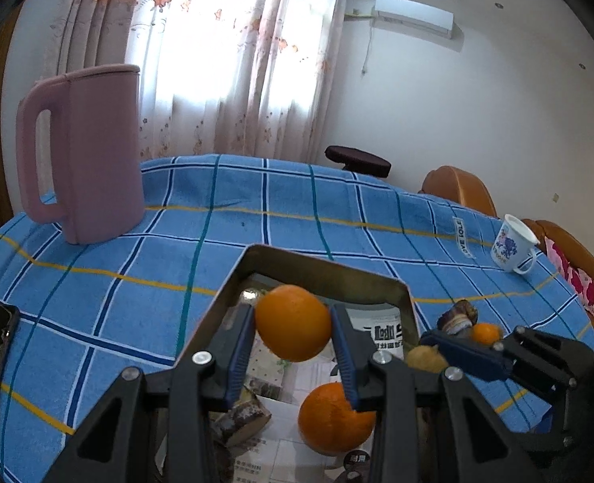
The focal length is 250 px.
(1) What distance separates point column 357, row 93 from the camera? Report lengths in cm.
Solution: 214.8 centimeters
(2) I need to know: is the pear at column 425, row 358 nearer the camera than the blue checked cloth at column 299, row 200 is? Yes or no?
Solution: yes
(3) Depth estimate for the metal tin at column 323, row 270, please. Report lengths in cm.
Solution: 21.5 centimeters
(4) How far does the camera sit from point column 259, row 417? Report lengths in cm.
Solution: 10.3 centimeters
(5) Tell me the distance between the camera and point column 252, row 288. Report lengths in cm.
Solution: 22.2 centimeters
(6) For this photo, is point column 167, row 390 or point column 105, row 243 closer to the camera?
Solution: point column 167, row 390
(7) Distance of point column 219, row 315 from camera < 10 centimeters? Yes or no?
Solution: no
(8) depth from camera for point column 342, row 234
Report lengths in cm.
Solution: 35.0 centimeters
